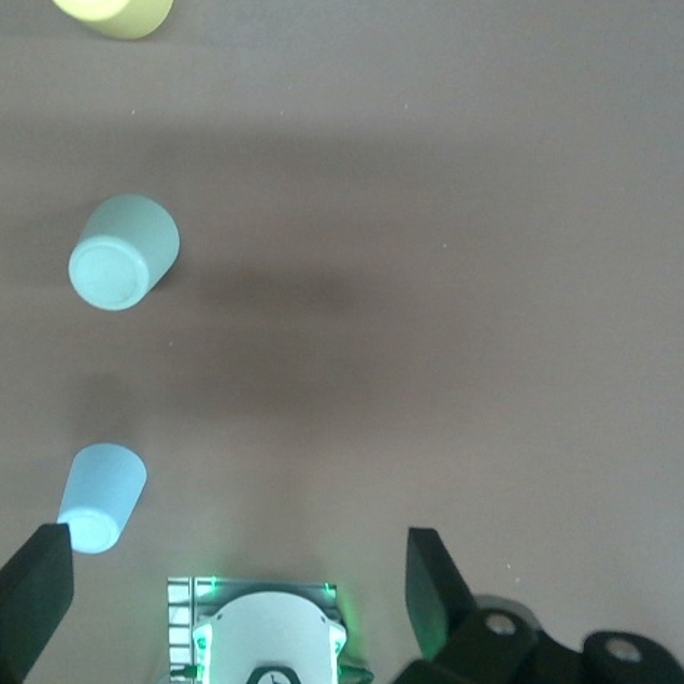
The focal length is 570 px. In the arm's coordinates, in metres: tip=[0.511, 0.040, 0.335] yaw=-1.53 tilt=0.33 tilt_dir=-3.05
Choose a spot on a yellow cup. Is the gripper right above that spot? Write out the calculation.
Yellow cup: at (124, 8)
Going straight down, the gripper lands at: (257, 227)
Offset right in the picture ≈ -0.073 m
Offset up in the picture ≈ 0.154 m
Picture right, in the arm's axes = (cos(yaw), sin(yaw)) = (cos(-1.53), sin(-1.53)) = (0.041, -0.999)
Picture up, in the arm's axes = (-sin(yaw), cos(yaw)) = (0.999, 0.041)
Move = offset right × picture right + offset up × picture up = -0.073 × (0.041, -0.999) + 0.154 × (0.999, 0.041) = (0.151, 0.079) m
Target = tip + move = (0.511, 0.040) + (0.151, 0.079) = (0.662, 0.119) m
Distance to move = √(0.151² + 0.079²) = 0.170 m
Lined up (within 0.02 m)? 0.170 ≥ 0.02, so no
